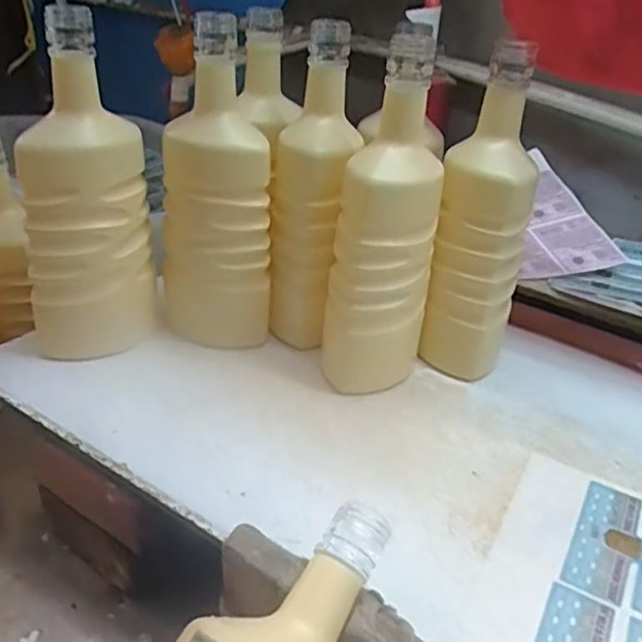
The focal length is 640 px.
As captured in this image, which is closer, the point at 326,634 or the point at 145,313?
the point at 326,634

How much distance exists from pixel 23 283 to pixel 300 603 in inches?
16.30

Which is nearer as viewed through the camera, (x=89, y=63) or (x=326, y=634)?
(x=326, y=634)

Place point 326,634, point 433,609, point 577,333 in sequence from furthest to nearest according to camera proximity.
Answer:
point 577,333, point 433,609, point 326,634

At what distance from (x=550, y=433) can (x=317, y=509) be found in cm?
19.4

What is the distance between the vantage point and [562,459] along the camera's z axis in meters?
0.458

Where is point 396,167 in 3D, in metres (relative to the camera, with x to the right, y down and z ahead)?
(0.051, -0.104, 0.437)

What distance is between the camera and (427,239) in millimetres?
467

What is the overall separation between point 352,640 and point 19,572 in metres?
0.314

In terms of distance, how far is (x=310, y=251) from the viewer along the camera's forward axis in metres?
0.510

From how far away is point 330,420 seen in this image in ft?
1.566

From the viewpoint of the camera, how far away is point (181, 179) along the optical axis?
48.5 cm

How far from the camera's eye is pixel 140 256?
51.2 cm

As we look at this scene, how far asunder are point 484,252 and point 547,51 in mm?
145

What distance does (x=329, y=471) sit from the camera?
1.406ft

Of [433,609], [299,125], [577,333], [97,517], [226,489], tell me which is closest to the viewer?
[433,609]

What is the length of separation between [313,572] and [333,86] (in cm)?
35.3

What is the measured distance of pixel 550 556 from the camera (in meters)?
0.380

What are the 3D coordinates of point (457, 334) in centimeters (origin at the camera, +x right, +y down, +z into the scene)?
(11.0, 1.1, 51.8)

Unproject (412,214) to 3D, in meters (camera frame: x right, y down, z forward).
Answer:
(0.064, -0.075, 0.451)

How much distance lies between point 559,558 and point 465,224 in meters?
0.234

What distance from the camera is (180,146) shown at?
475mm

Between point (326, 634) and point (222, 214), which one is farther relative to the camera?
point (222, 214)
